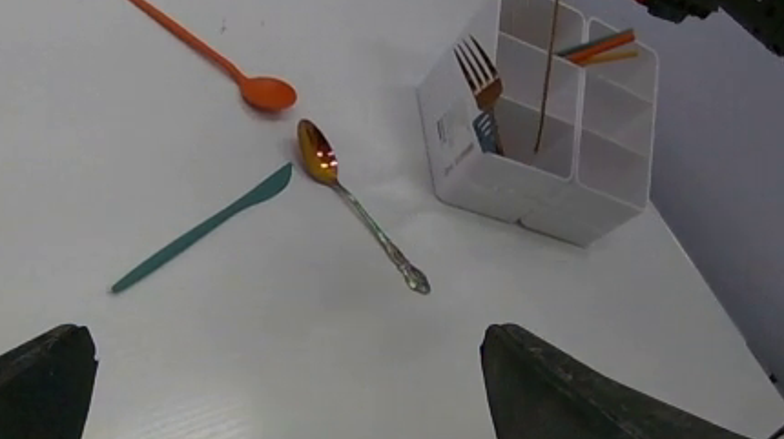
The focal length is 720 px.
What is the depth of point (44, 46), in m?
0.498
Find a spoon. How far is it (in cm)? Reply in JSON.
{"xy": [319, 163], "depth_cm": 55.0}
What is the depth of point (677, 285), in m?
0.741
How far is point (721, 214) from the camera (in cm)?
79.7
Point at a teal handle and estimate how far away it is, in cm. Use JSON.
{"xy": [279, 181], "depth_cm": 53.9}
